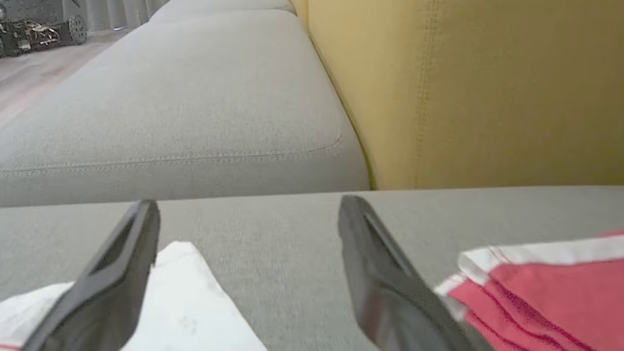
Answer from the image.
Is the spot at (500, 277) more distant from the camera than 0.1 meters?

Yes

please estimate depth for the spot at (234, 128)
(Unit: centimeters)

Approximately 58.2 centimeters

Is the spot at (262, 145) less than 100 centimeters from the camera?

Yes

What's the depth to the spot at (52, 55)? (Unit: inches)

Approximately 105.1 inches

